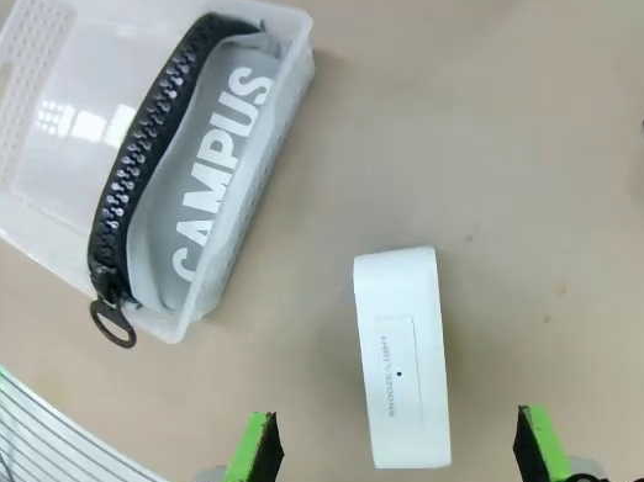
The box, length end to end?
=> 13.1 cm
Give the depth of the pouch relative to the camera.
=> 27.1 cm
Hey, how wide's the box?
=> 4.6 cm
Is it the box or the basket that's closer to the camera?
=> The box
